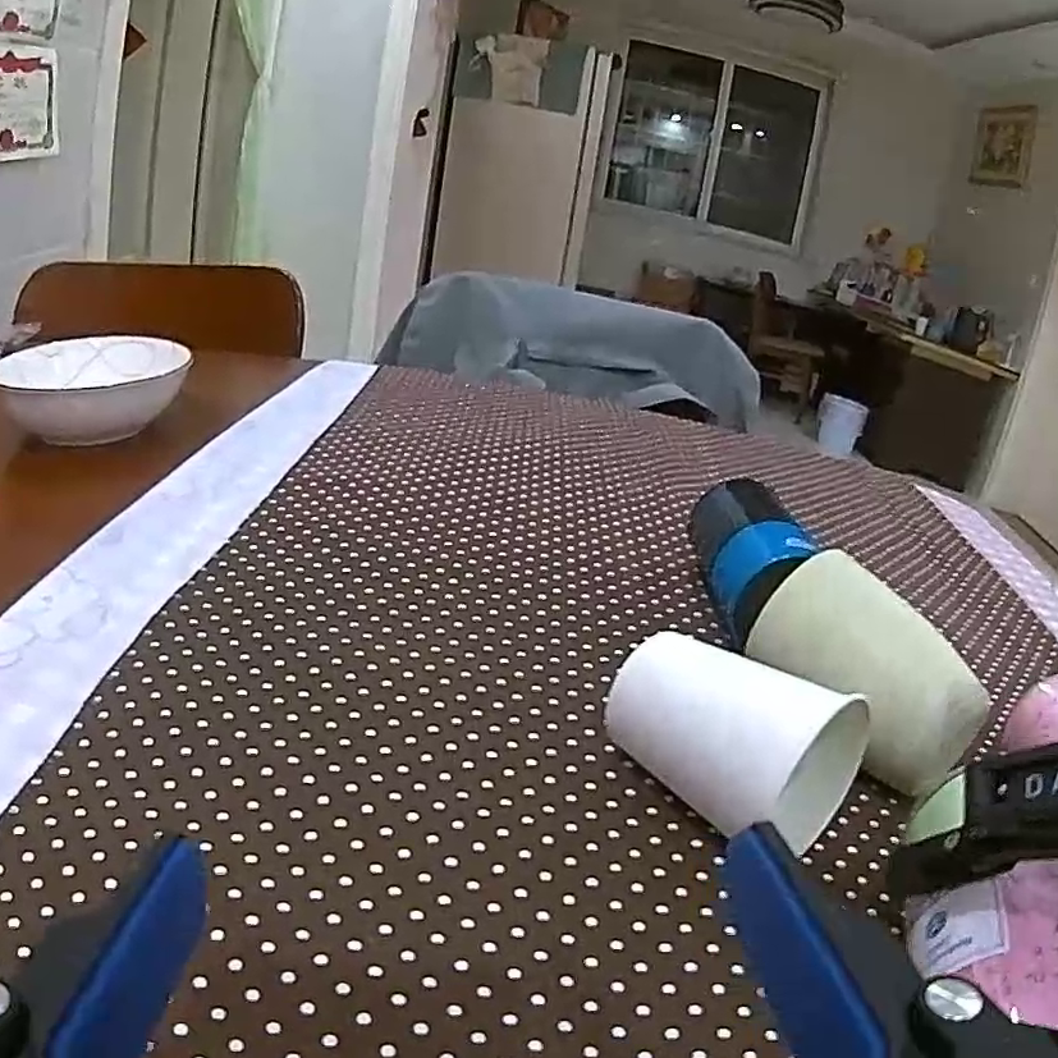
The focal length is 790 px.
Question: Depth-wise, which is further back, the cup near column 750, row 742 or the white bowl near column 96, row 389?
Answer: The white bowl sits farther back.

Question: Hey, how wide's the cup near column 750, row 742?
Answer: I'd estimate 5.9 centimetres.

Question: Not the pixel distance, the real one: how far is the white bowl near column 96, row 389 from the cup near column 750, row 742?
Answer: Straight line: 47.8 centimetres.

